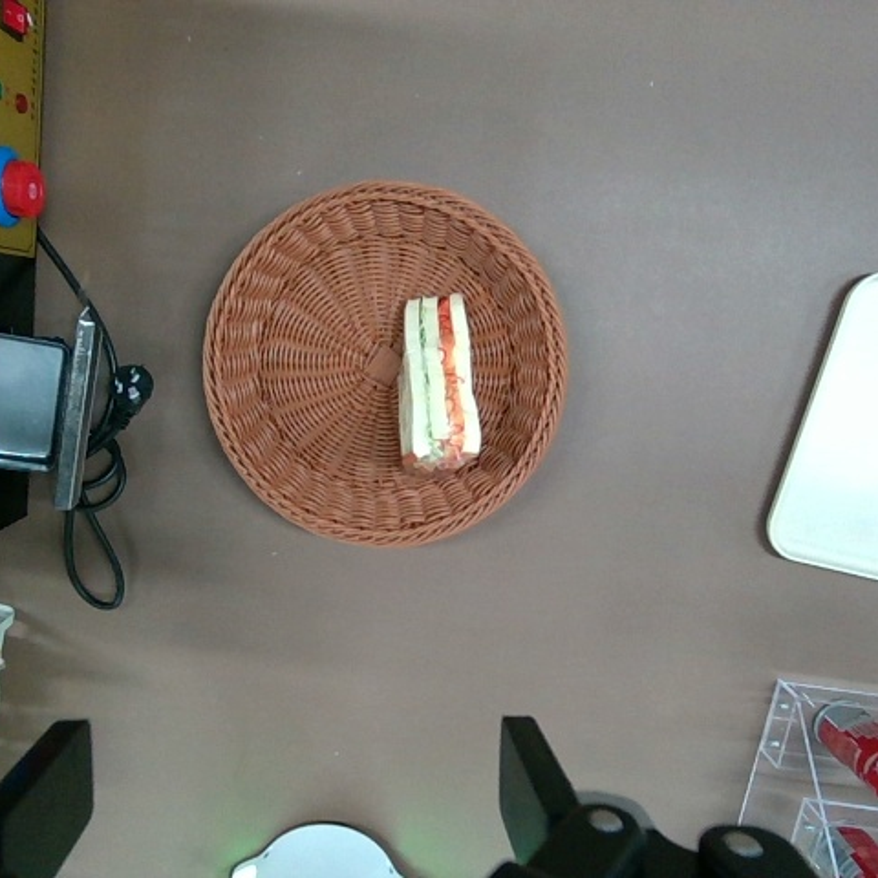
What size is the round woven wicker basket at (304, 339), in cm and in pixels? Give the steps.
Physical size ~ 29.0 cm
Opposite edges: (203, 363), (566, 363)
Apparent size = 566 - 203 = 363 px
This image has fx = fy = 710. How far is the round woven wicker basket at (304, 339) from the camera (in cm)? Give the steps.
Depth = focal length * physical size / apparent size = 710 * 29.0 / 363 = 56.7 cm
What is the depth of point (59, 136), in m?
0.586
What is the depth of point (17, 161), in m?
0.521
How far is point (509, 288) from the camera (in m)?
0.574
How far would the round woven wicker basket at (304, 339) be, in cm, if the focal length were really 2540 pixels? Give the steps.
Depth = focal length * physical size / apparent size = 2540 * 29.0 / 363 = 202.9 cm
